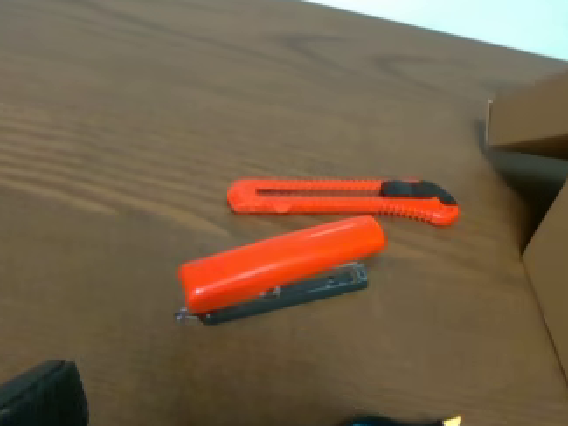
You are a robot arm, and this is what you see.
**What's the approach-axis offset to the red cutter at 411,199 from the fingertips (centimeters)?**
25.3

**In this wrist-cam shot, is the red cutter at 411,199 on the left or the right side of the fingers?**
right

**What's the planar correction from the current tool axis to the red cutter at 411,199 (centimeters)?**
right by 4.3, then down by 9.0

